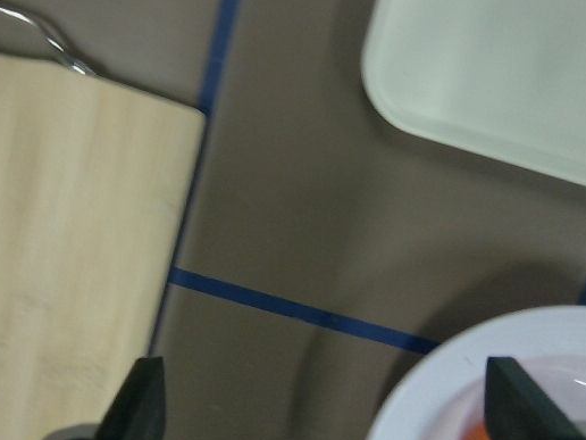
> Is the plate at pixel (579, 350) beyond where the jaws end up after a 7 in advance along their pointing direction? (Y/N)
N
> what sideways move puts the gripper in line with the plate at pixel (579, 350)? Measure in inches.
right: 6
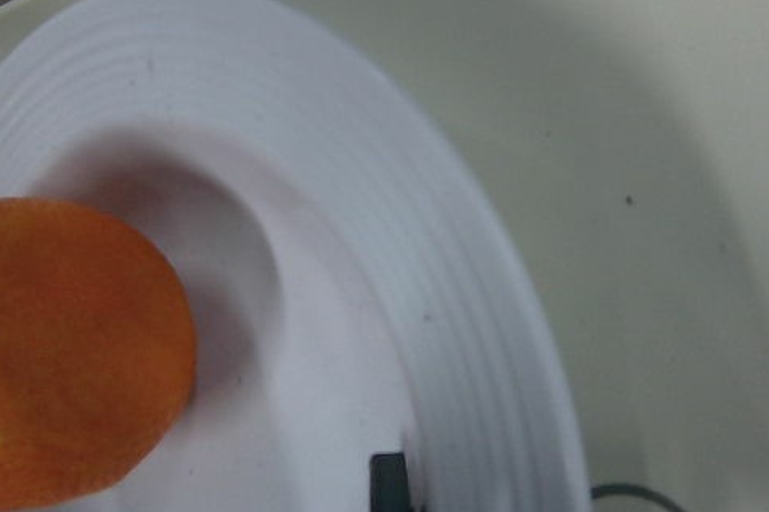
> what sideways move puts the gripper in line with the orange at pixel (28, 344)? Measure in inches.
left: 3
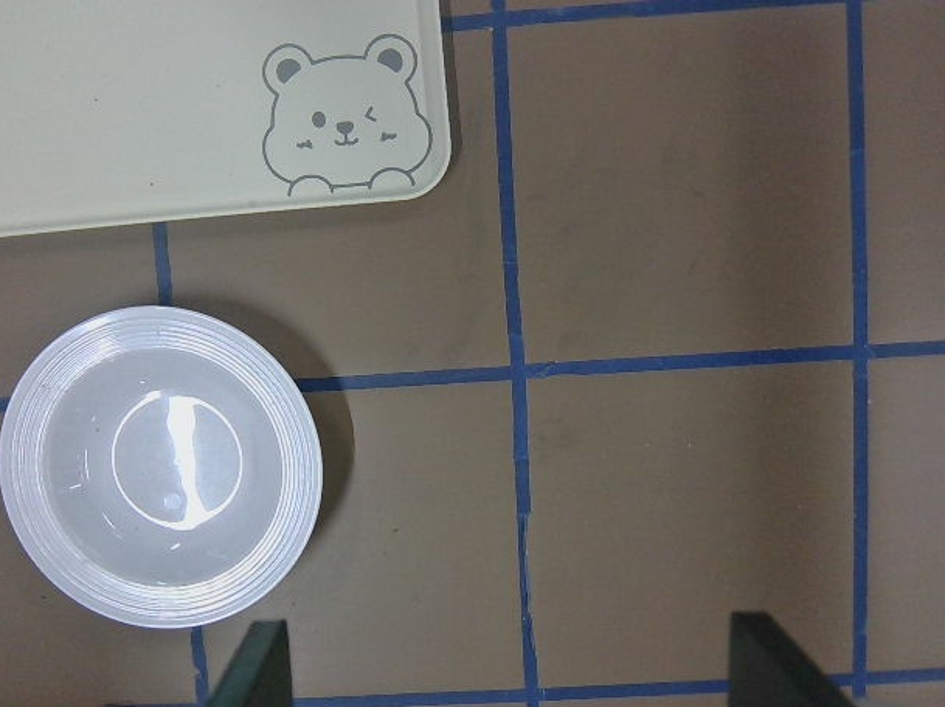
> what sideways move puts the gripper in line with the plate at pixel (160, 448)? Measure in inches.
left: 9
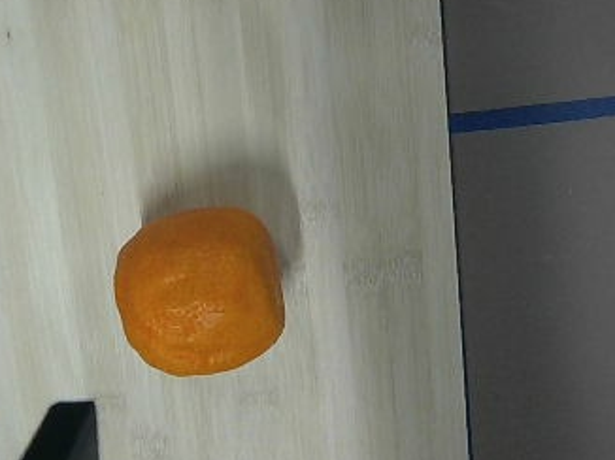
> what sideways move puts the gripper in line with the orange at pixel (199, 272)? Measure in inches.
left: 2
